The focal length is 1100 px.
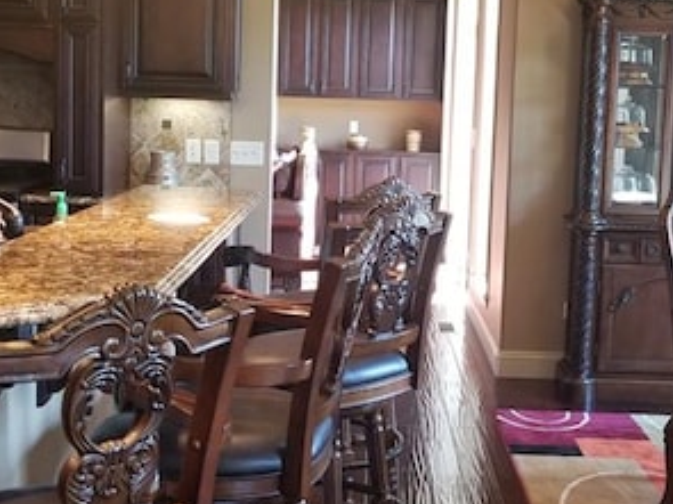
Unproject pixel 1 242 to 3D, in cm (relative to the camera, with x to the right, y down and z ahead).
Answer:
(-83, -2, 277)

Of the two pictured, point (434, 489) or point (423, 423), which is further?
point (423, 423)

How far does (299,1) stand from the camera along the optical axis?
30.2 ft

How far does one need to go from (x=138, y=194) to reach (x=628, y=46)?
7.58 ft

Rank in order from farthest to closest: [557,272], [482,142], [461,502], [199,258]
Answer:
[482,142] → [557,272] → [461,502] → [199,258]

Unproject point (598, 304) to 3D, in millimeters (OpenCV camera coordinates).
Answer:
(1195, 239, 4933)

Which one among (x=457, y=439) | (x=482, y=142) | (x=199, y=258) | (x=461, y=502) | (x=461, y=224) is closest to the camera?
(x=199, y=258)

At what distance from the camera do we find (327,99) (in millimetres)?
9497

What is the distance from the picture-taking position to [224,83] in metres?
5.09

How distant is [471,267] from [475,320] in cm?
113

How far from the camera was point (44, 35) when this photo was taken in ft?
16.7

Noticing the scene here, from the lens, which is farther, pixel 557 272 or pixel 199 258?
pixel 557 272

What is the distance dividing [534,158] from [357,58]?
167 inches

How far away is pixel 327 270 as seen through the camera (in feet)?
6.49

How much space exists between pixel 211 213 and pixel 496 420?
1843 millimetres

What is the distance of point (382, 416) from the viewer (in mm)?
3031

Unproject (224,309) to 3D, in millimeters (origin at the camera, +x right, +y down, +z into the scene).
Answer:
(-153, 78, 1519)

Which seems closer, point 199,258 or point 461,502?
point 199,258

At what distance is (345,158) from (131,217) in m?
6.13

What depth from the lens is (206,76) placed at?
5093 millimetres

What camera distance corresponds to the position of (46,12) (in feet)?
16.7

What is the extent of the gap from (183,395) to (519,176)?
338 centimetres

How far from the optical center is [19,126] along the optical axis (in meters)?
5.56
